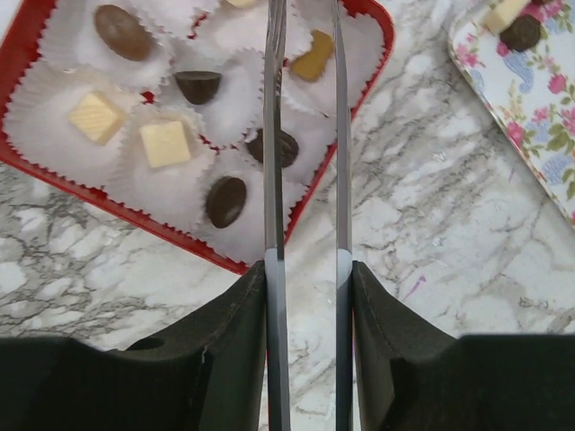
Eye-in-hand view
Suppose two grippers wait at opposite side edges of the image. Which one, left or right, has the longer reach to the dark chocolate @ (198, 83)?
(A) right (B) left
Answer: A
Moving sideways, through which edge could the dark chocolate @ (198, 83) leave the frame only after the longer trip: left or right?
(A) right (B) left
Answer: A
